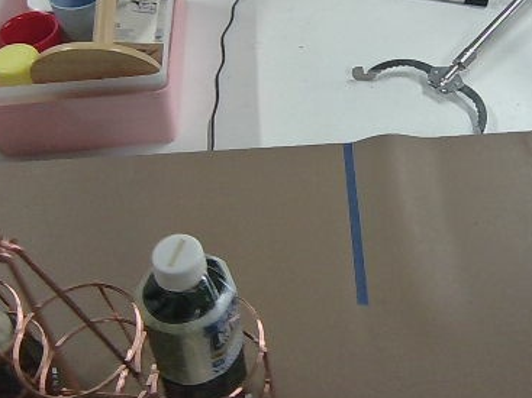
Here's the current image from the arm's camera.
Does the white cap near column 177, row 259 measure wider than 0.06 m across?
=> no
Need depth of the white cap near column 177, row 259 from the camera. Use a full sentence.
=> Looking through the camera, the white cap near column 177, row 259 is about 0.401 m away.
